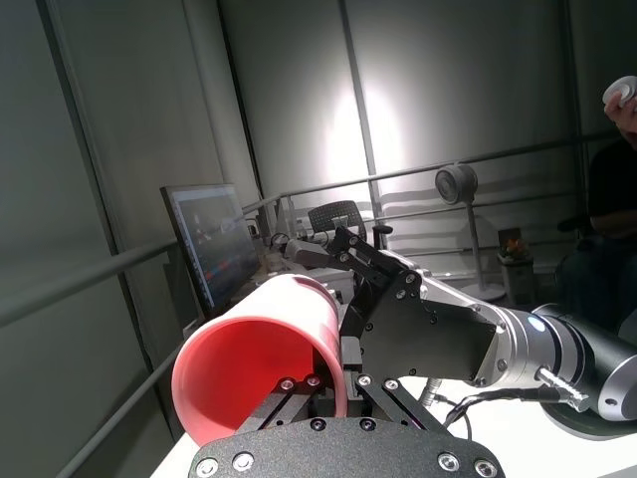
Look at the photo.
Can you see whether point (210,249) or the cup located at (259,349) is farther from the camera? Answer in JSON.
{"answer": "point (210,249)"}

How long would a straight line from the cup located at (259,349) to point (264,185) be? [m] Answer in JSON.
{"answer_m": 3.312}

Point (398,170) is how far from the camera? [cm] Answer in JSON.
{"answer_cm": 312.5}

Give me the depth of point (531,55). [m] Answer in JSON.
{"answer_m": 2.673}

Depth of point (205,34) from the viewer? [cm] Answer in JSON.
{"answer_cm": 266.7}

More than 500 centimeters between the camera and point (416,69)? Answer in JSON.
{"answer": false}

